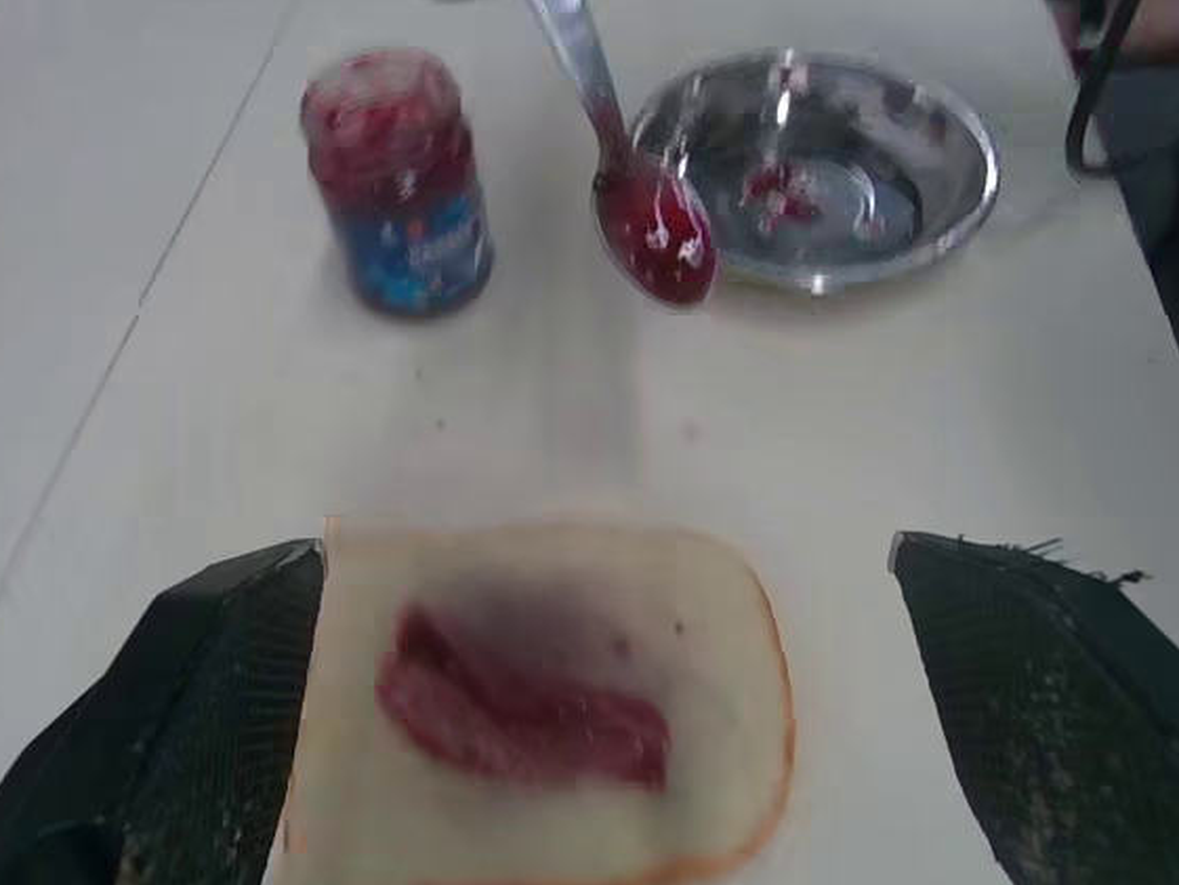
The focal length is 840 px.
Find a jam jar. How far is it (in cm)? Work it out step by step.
Pixel: (396, 183)
Edge pixels: (363, 53), (434, 313)
Size in the image = sqrt((434 - 363)^2 + (313 - 53)^2) = 270 px
Physical size: about 9.1 cm
Depth = focal length * physical size / size in the image = 840 * 9.1 / 270 = 28.3 cm
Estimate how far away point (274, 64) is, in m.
0.43
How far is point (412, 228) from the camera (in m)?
0.29
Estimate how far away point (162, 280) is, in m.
0.35
